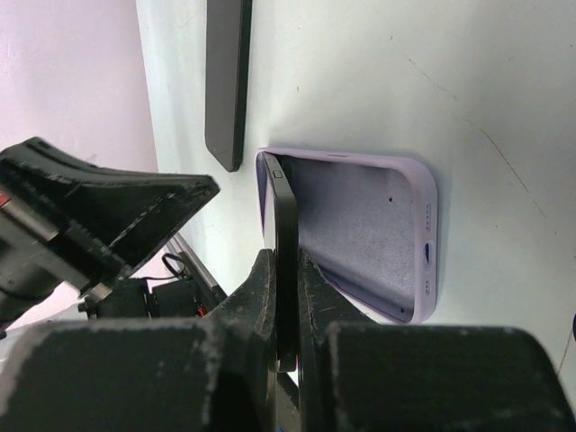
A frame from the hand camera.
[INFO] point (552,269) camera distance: 11.1 cm
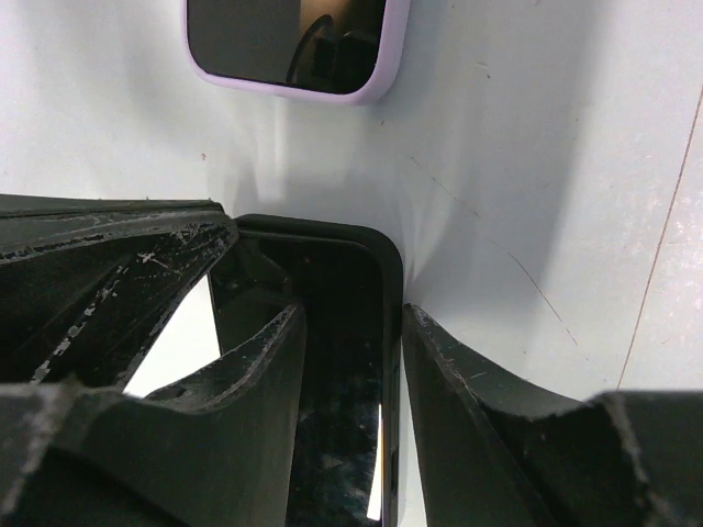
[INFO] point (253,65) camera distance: 13.7 cm
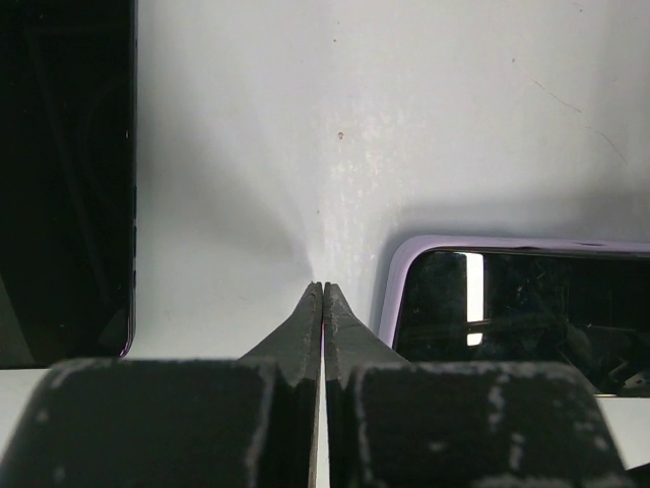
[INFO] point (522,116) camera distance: 16.0 cm
